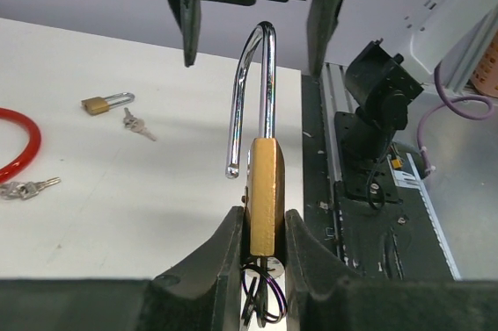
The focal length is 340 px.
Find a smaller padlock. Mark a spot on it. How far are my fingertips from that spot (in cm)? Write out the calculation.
Where the fingertips would meet: pixel (264, 215), depth ≈ 14.9 cm
Smaller padlock: pixel (98, 105), depth ≈ 48.0 cm
Forward = object depth - fingertip depth = 48.0 - 14.9 = 33.1 cm
Right of the fingertips ≈ -24.4 cm
Down from the fingertips ≈ -11.3 cm
Total distance = sqrt(forward^2 + right^2 + down^2) = sqrt(33.1^2 + (-24.4)^2 + (-11.3)^2) = 42.6 cm
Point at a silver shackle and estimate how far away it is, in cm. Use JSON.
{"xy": [264, 31], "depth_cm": 17.0}
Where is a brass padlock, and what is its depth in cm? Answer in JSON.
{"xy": [264, 198], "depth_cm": 12.6}
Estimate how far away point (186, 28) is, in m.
0.185
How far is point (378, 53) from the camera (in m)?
0.414
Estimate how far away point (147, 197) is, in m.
0.384
